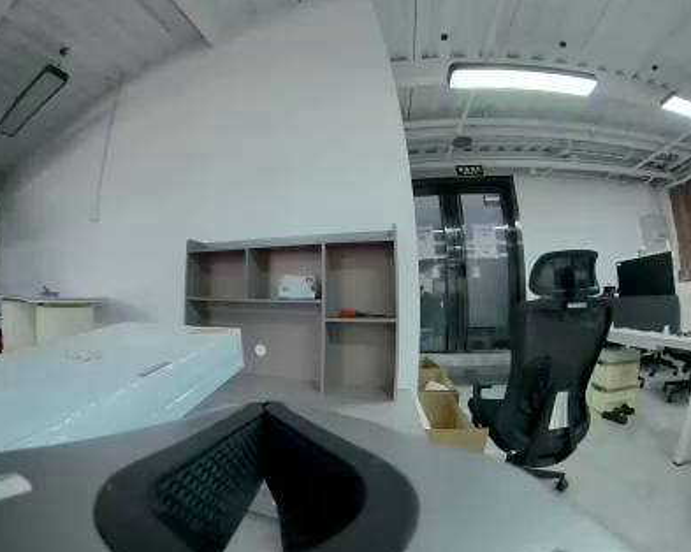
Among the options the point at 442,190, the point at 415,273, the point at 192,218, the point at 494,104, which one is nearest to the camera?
the point at 415,273

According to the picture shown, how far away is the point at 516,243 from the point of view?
3.65 meters

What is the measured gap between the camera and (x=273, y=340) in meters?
1.07

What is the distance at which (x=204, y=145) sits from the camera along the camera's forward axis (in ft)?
3.88

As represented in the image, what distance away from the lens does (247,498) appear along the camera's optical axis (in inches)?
3.30

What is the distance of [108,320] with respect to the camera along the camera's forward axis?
3.869ft

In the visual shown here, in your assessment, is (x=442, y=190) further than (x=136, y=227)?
Yes

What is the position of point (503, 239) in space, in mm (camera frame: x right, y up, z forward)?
(2237, 490, 3676)

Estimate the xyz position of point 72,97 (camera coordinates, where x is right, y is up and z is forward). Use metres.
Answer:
(-2.344, 1.713, 1.317)

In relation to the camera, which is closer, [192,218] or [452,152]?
[192,218]

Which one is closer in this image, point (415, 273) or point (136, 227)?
point (415, 273)

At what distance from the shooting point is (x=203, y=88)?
1225mm

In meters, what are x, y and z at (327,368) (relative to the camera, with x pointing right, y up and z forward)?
(-0.060, -0.365, 1.030)

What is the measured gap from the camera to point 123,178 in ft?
4.11

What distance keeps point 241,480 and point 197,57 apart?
2.12m

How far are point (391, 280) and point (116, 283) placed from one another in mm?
1513

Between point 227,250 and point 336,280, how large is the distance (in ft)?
1.50

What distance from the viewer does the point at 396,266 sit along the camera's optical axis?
35.86 inches

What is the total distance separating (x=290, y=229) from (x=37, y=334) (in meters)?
1.30

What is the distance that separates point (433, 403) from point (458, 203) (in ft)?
9.95

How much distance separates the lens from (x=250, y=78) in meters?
1.19

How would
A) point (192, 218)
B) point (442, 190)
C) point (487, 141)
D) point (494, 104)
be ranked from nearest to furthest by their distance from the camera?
point (192, 218) → point (494, 104) → point (487, 141) → point (442, 190)

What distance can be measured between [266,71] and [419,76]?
50.70 inches
